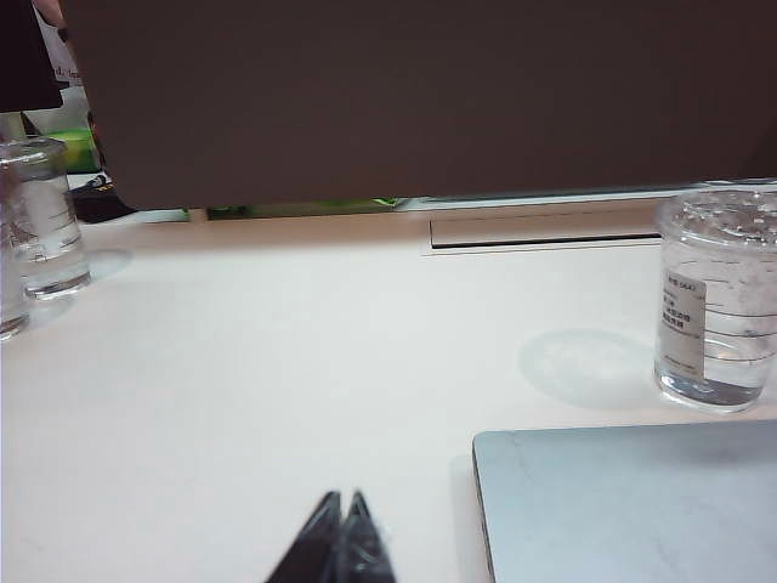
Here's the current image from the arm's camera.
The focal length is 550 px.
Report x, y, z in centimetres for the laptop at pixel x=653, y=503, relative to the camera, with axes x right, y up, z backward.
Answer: (12.2, -10.1, -26.6)
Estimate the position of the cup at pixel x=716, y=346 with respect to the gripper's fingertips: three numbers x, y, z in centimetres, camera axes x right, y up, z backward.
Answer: (19.7, 0.6, -23.3)
